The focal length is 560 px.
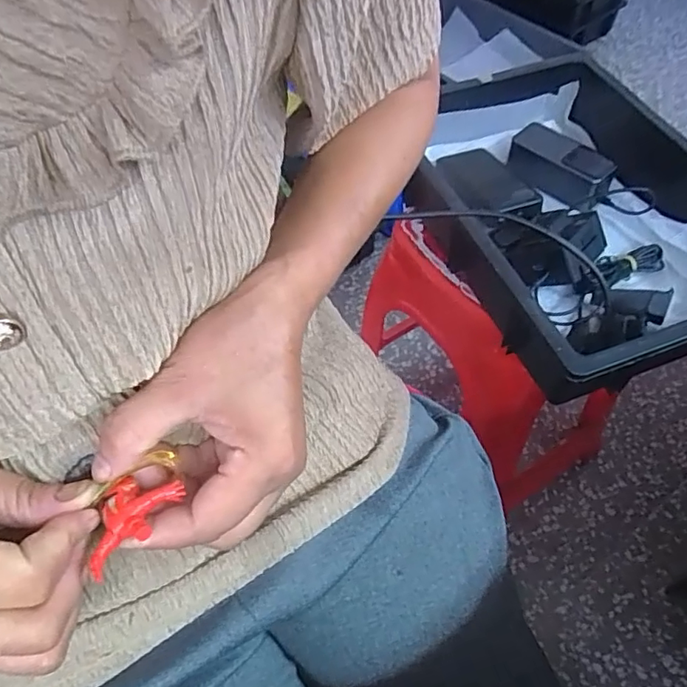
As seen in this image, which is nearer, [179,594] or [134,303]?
[134,303]

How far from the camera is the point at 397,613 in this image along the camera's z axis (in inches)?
13.00

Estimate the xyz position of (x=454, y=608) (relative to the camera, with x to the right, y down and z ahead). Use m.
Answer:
(0.071, 0.170, 0.336)

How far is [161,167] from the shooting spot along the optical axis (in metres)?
0.196

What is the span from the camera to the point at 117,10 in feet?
0.567

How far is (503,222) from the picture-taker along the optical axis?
2.112 ft

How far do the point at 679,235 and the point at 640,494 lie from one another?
50.5 cm

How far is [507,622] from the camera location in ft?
1.223

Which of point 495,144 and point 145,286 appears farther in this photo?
point 495,144

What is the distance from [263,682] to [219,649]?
51mm

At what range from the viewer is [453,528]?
1.180ft

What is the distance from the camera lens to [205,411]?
9.56 inches

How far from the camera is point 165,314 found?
0.224 metres

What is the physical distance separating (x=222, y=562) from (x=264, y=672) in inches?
3.52

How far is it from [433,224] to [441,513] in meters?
0.396

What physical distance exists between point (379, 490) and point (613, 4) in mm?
2135

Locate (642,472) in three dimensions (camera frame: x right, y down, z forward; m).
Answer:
(0.537, 0.235, 0.963)

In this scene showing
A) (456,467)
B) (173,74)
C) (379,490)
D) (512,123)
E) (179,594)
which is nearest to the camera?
(173,74)

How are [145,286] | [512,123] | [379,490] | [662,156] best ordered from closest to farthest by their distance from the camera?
[145,286] < [379,490] < [662,156] < [512,123]

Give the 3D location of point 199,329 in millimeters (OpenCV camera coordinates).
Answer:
(-62, -4, 249)

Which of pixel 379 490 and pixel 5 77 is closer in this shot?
pixel 5 77

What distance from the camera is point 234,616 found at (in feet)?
0.965

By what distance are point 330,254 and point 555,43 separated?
181.4cm
